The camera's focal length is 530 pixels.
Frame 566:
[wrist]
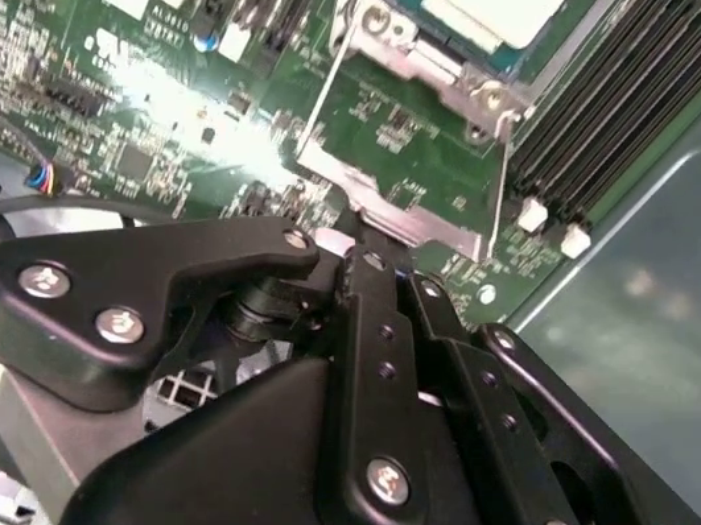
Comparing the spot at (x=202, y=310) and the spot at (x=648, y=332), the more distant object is the spot at (x=648, y=332).
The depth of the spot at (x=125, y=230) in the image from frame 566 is 9.0 cm.
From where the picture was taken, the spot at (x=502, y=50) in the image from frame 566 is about 16.7 cm away.
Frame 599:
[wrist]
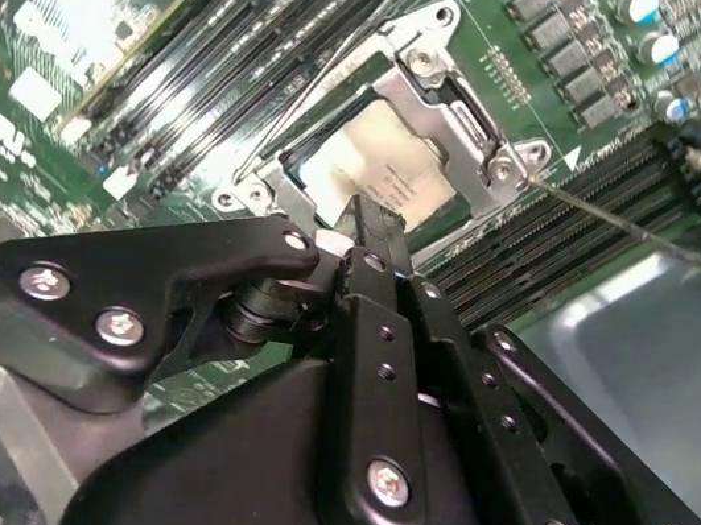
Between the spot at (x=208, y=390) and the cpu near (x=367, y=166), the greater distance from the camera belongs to the spot at (x=208, y=390).
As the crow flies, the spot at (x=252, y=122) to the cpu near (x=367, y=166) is 4.1 cm.
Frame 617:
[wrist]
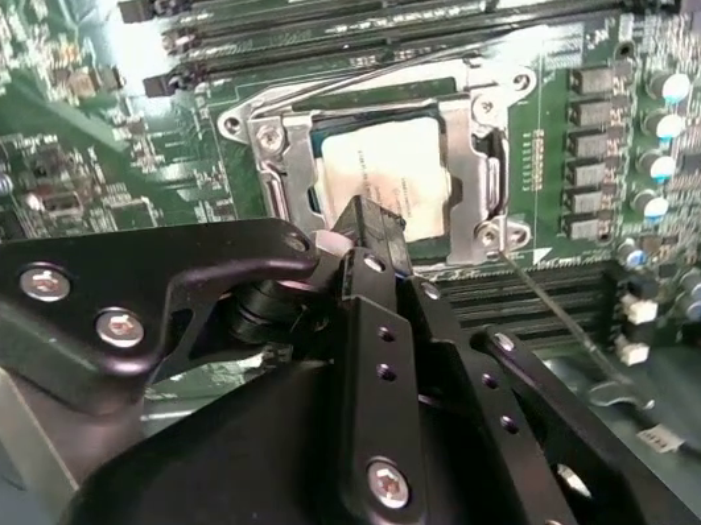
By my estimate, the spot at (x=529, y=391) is 11.2 cm from the camera.
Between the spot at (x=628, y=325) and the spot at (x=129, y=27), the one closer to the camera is the spot at (x=129, y=27).
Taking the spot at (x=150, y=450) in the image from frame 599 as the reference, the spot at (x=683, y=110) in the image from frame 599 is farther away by 10.5 cm.
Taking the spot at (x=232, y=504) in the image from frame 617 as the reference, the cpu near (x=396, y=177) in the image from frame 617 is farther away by 11.6 cm.
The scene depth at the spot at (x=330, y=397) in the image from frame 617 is 8.2 cm.
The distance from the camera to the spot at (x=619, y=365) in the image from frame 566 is 20.2 cm.
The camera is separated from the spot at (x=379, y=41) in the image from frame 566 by 16.7 cm.
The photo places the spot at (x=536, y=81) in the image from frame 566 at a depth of 17.6 cm.
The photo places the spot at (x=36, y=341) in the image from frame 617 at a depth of 6.6 cm.
